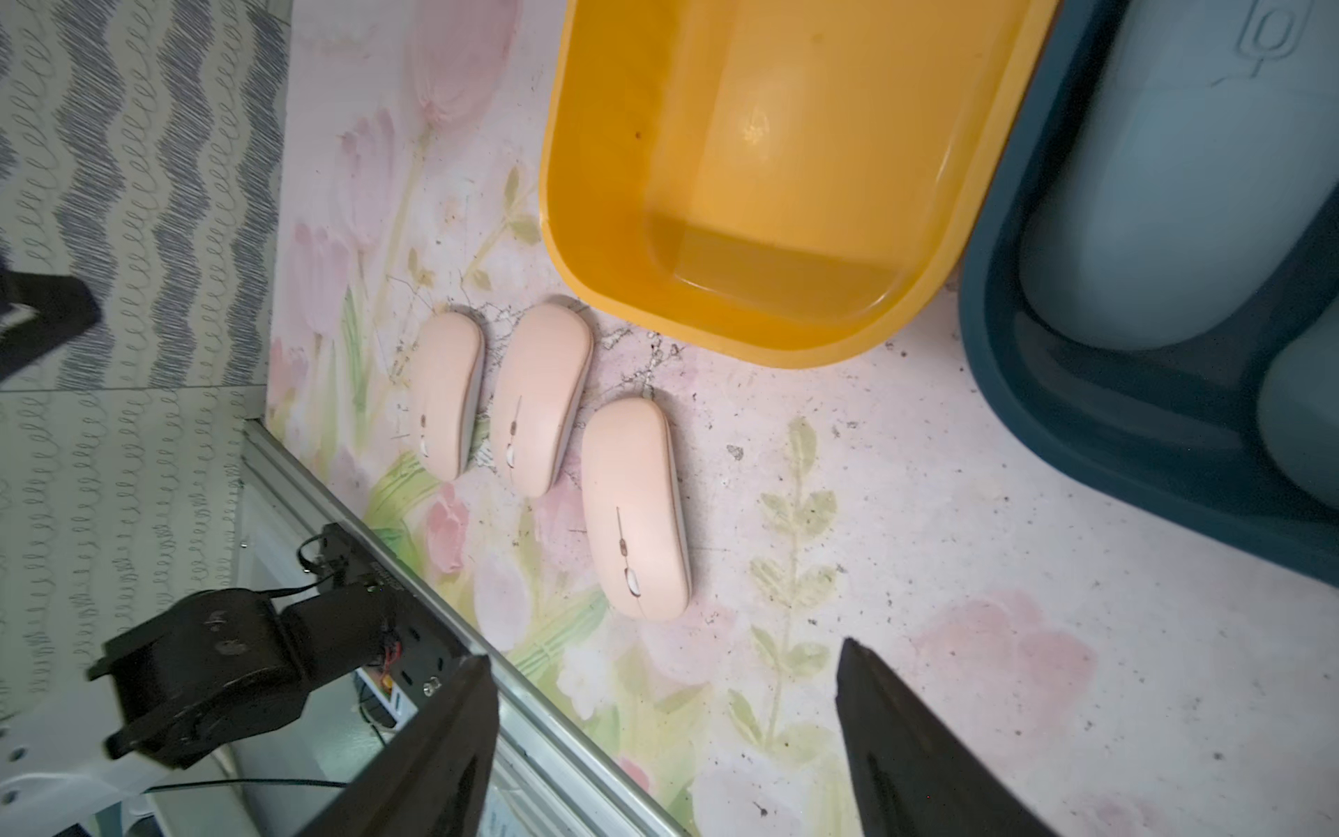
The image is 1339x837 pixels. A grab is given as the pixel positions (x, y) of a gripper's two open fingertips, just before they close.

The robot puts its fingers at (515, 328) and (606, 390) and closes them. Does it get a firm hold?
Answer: Yes

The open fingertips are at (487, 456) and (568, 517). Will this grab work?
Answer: No

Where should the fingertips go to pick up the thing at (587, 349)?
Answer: [[517, 315], [610, 387]]

